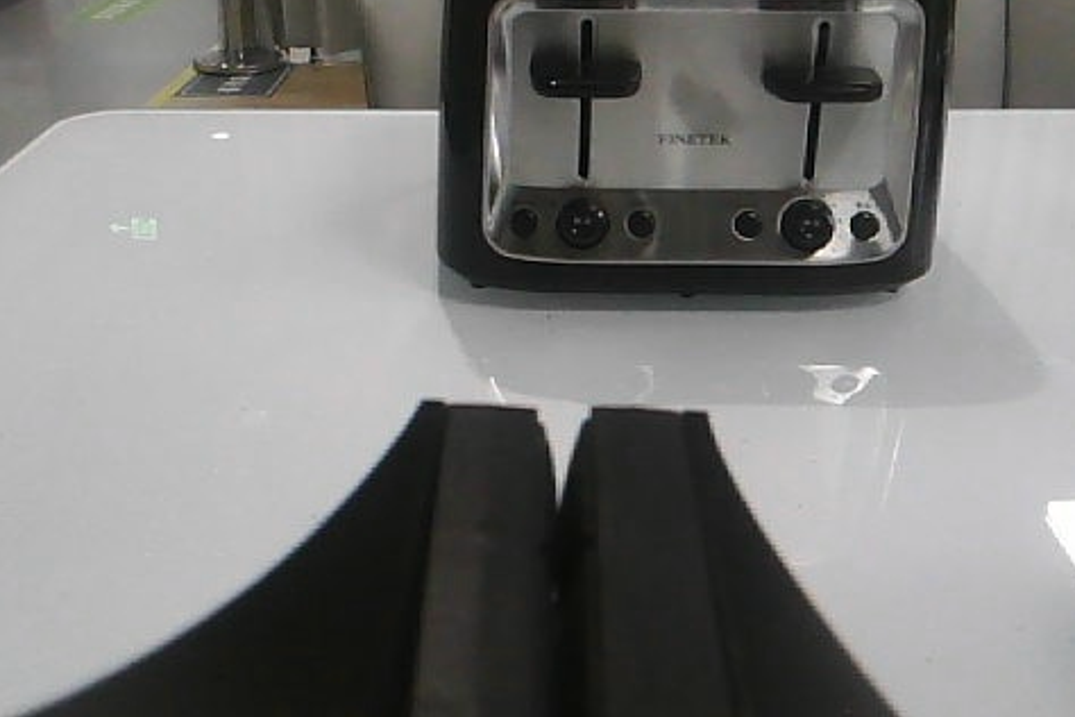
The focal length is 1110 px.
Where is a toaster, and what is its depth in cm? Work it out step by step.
Position in the image: (695, 98)
Opposite edges: (440, 97), (945, 108)
Apparent size = √((945 − 440)² + (108 − 97)²) = 505 px
Actual size ≈ 25.1 cm
Depth = focal length × actual size ÷ apparent size = 1110 × 25.1 ÷ 505 = 55.2 cm
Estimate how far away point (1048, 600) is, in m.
0.380
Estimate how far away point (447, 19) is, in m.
0.547
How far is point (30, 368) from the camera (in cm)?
51.8
